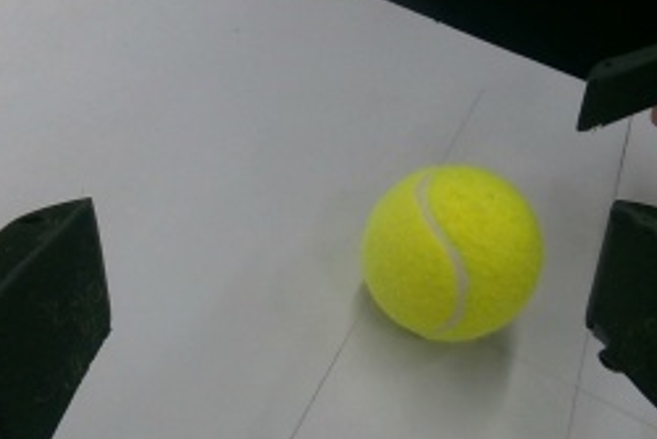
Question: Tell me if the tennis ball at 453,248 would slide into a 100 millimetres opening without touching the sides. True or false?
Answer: true

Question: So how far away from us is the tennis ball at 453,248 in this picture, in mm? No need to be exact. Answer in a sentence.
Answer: Relative to the camera, the tennis ball at 453,248 sits at a depth of 188 millimetres.

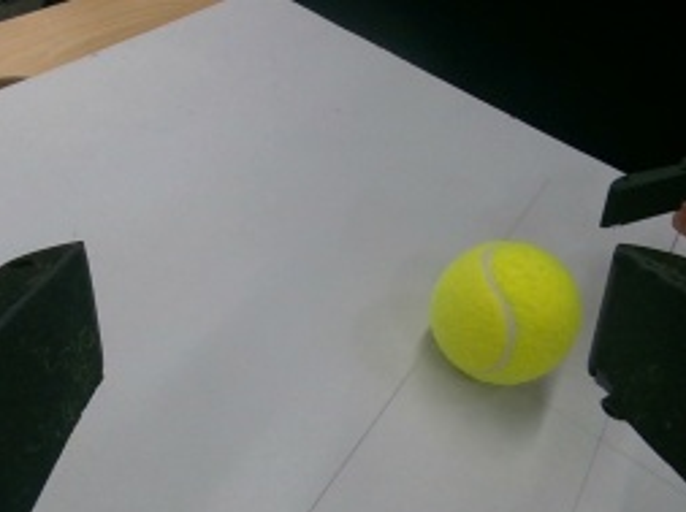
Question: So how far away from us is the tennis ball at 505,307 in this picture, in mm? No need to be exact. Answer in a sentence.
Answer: Relative to the camera, the tennis ball at 505,307 sits at a depth of 247 millimetres.

